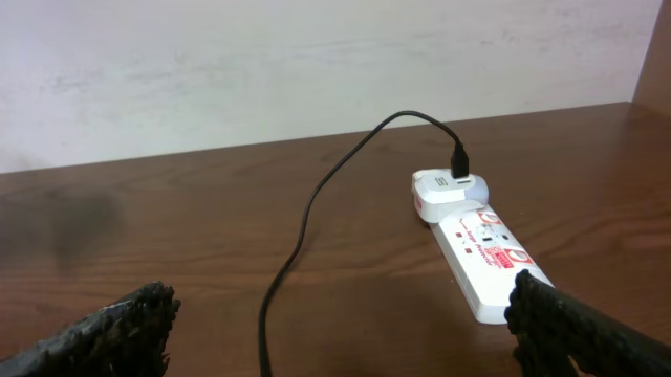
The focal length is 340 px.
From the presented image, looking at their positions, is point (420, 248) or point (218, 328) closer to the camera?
point (218, 328)

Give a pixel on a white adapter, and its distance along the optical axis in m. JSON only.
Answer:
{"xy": [449, 193], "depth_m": 0.328}

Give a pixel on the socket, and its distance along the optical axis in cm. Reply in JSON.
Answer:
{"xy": [477, 246], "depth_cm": 30.6}

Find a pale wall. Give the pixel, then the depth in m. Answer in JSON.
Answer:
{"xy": [314, 63], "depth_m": 0.556}

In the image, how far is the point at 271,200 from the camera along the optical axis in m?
0.454

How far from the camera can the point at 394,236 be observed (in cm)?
36.7

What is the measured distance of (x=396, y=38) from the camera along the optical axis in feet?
1.782

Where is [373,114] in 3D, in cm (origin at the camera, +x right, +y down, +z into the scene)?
(7.4, -12.9, 60.7)

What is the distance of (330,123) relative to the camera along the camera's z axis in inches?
24.03

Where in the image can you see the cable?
(304, 226)

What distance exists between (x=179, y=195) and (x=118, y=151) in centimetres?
21.8

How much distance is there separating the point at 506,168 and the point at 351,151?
228mm

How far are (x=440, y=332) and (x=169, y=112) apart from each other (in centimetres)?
54.2

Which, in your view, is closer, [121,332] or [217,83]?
[121,332]

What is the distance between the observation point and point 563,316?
0.073m

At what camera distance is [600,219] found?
35.8 cm

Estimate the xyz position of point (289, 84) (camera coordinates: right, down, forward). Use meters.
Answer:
(-0.071, -0.172, 0.570)

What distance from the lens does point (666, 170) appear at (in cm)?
42.1

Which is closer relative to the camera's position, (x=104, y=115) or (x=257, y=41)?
(x=257, y=41)

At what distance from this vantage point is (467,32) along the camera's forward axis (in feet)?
1.787

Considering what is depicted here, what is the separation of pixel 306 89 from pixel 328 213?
25.7cm
